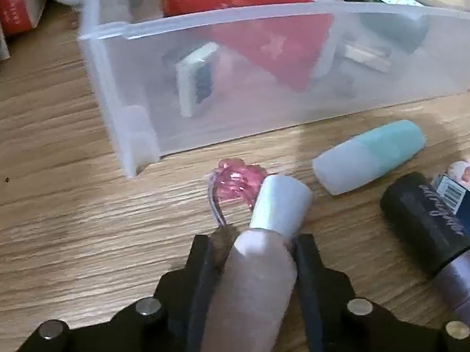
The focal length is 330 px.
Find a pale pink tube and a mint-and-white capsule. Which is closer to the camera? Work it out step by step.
Pale pink tube: at (250, 319), depth ≈ 9.6 cm
Mint-and-white capsule: at (368, 156), depth ≈ 15.5 cm
Comparison: 9.6 < 15.5
Closer to the camera: pale pink tube
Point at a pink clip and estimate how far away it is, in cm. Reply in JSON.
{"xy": [236, 182], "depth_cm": 15.1}
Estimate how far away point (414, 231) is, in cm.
12.2
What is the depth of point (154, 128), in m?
0.137
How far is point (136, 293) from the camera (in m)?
0.117
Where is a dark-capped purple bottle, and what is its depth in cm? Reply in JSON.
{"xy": [442, 244], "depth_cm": 11.1}
